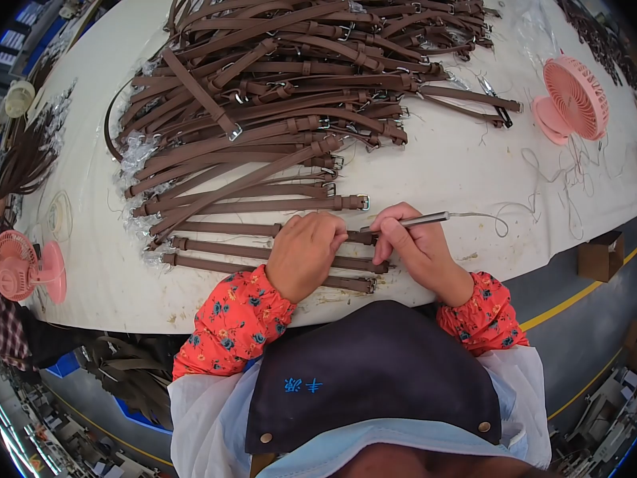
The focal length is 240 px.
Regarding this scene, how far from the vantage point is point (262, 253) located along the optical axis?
345 mm

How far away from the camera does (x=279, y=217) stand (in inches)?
13.26

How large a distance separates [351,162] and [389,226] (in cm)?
12.3

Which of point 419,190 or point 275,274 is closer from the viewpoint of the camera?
point 275,274

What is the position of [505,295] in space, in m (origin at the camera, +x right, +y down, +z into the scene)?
(0.256, 0.077, 0.255)

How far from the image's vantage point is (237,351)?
0.891ft

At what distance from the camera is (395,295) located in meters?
0.328

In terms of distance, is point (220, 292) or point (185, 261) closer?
point (220, 292)

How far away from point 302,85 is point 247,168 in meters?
0.142

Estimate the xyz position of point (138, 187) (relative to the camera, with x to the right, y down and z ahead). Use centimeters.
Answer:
(-30.0, -8.7, 32.0)

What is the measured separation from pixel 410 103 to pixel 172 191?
1.328 ft

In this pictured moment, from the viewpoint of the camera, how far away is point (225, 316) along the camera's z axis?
10.86 inches

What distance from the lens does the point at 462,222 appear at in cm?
31.6

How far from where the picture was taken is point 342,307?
0.334 metres

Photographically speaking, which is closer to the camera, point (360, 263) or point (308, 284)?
point (308, 284)

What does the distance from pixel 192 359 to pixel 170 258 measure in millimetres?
164

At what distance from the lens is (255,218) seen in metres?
0.339

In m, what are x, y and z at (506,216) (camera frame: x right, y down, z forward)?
(0.299, -0.037, 0.303)

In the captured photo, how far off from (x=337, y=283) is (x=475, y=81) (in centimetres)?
41.6

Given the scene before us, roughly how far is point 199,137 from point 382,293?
0.351m

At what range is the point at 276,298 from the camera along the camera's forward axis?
0.274 m
